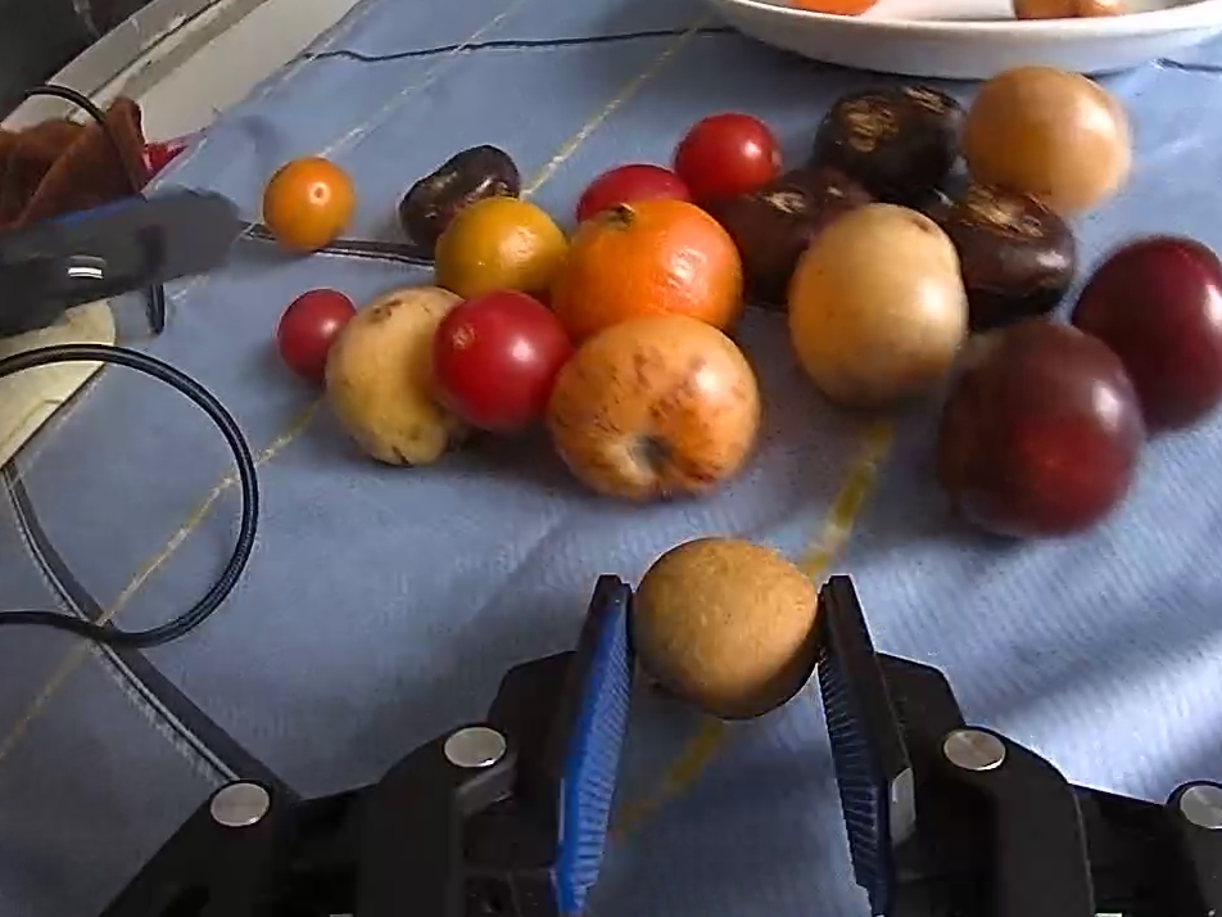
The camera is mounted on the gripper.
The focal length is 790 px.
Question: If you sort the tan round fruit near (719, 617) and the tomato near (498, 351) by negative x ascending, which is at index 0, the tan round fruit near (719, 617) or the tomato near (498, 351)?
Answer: the tan round fruit

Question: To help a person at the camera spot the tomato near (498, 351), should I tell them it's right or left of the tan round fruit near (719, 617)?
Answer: left

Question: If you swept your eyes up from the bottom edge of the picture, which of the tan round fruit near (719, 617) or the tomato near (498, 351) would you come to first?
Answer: the tan round fruit

